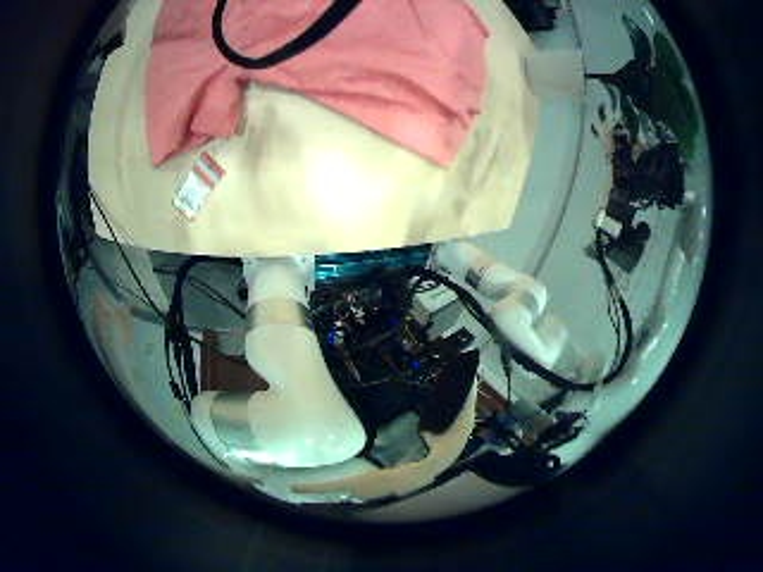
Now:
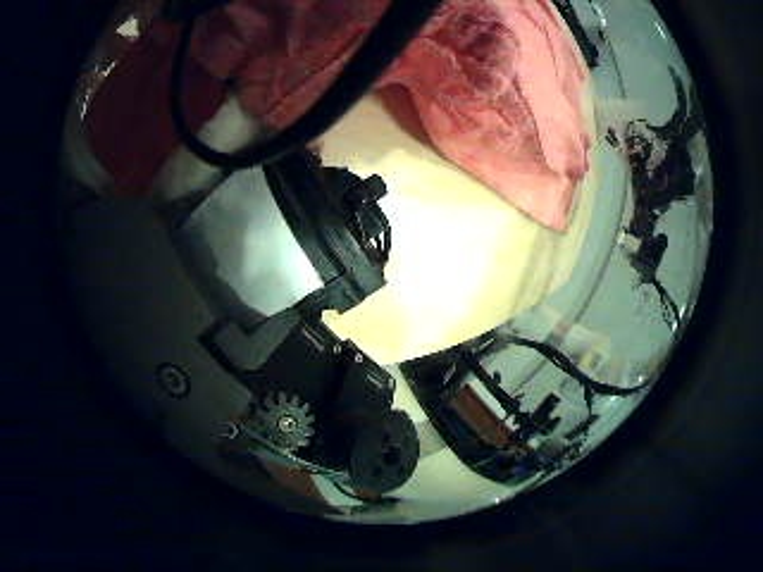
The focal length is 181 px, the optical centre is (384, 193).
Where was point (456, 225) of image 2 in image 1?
[291, 145]
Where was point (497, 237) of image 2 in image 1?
[337, 156]
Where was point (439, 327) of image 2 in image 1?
[310, 224]
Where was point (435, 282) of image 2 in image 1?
[288, 183]
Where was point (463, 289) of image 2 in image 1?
[317, 193]
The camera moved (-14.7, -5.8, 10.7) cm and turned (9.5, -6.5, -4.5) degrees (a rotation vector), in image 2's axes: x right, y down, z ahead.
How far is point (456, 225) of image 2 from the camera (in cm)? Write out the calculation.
Same point in image 1: (291, 145)
Lens distortion: too large to triangulate
Depth ≈ 13.2 cm
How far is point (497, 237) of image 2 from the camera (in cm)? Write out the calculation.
Same point in image 1: (337, 156)
Lens distortion: too large to triangulate
Depth ≈ 15.8 cm
